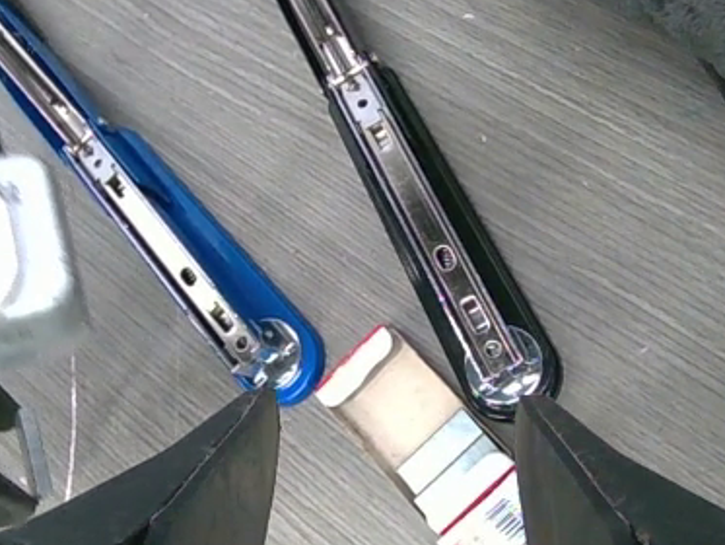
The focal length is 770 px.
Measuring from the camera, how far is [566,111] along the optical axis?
0.967ft

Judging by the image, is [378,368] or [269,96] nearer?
[378,368]

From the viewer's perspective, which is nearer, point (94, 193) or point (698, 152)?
point (698, 152)

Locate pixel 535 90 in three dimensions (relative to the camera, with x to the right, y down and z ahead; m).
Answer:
(0.068, -0.071, 0.301)

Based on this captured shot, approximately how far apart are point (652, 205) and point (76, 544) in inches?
9.71

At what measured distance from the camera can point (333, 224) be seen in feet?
1.04

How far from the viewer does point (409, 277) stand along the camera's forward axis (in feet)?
0.97

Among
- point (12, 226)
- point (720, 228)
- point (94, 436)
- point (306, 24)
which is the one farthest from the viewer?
point (94, 436)

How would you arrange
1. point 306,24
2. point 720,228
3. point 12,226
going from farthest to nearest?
point 306,24 → point 720,228 → point 12,226

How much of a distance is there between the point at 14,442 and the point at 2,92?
176 mm

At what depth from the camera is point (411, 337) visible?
29.7cm

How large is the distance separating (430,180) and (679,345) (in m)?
0.11

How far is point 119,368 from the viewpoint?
1.113ft

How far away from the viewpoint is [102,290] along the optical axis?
35.1cm

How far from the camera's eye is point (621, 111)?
0.943 ft

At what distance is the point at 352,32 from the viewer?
1.020 feet

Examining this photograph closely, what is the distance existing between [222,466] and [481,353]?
16.9 centimetres

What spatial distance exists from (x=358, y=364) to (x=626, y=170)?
4.89 inches

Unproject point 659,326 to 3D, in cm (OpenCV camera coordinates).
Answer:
(10.6, 1.9, 26.6)

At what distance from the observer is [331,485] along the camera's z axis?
0.29 metres

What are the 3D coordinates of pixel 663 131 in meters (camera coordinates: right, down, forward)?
(0.112, -0.052, 0.280)

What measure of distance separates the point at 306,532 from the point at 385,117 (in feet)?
0.53

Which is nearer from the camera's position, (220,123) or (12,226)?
(12,226)
